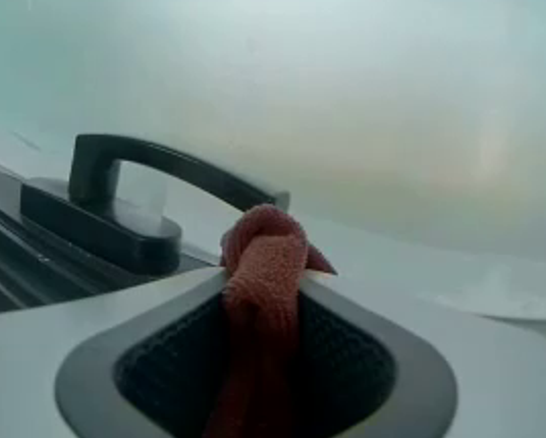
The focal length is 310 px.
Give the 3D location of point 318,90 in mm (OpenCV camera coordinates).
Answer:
(23, -62, 141)

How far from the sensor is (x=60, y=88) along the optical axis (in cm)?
18.8

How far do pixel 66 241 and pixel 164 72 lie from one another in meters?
0.113

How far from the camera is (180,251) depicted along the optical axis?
0.164 m

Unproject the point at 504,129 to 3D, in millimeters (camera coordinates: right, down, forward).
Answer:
(111, -36, 123)

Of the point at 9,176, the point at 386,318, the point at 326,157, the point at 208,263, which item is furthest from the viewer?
the point at 9,176

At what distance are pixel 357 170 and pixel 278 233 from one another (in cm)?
6.2

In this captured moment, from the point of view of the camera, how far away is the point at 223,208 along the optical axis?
0.560ft

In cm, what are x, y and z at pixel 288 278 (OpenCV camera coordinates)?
(0.5, 1.8, 9.7)

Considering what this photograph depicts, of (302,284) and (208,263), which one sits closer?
(302,284)

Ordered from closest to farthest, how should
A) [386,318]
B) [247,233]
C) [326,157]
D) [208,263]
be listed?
[386,318]
[247,233]
[326,157]
[208,263]

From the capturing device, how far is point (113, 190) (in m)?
0.162

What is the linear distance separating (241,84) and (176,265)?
100mm

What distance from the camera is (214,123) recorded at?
0.524 ft

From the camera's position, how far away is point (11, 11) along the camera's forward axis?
7.62 inches

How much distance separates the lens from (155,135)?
6.74 inches

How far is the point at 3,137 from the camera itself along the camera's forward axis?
0.225 meters

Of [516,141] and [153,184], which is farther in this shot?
[153,184]

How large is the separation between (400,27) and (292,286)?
0.412 ft

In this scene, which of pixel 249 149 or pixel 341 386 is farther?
pixel 249 149

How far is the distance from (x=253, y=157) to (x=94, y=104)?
0.398 ft

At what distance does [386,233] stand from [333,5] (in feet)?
0.387

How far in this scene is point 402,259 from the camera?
6.01 inches
